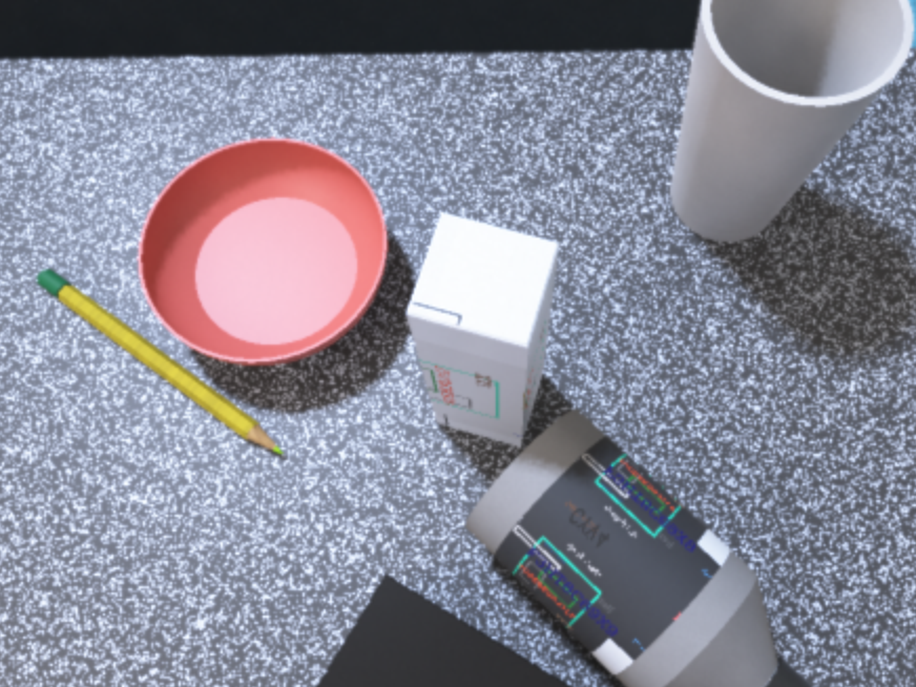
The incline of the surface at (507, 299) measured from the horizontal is 0°.
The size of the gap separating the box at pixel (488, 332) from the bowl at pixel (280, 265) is 3.7 centimetres.
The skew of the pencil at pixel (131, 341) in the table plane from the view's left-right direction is 37°.
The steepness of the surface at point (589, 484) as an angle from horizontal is 13°.
